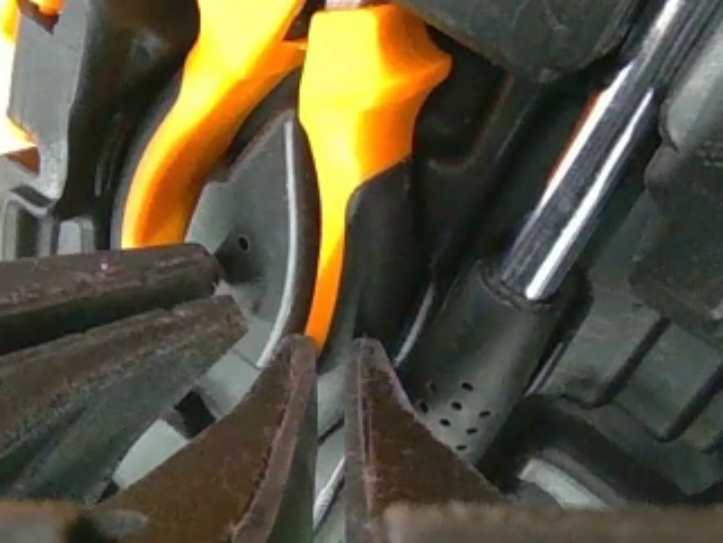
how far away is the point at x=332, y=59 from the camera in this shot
11.8 cm
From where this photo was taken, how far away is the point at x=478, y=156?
12.5 cm
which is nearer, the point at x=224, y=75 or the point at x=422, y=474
the point at x=422, y=474
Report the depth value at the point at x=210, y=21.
12.7 cm
